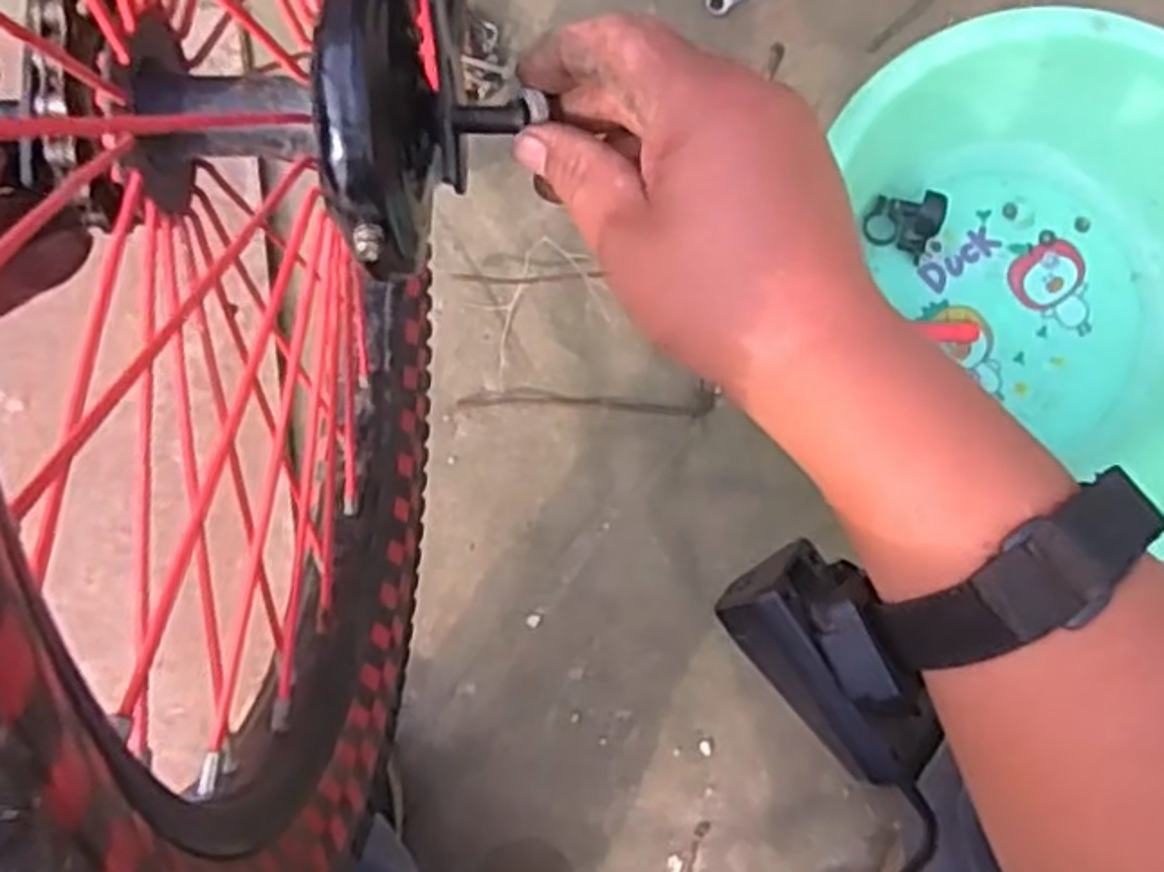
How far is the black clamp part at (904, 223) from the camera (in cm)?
78.1
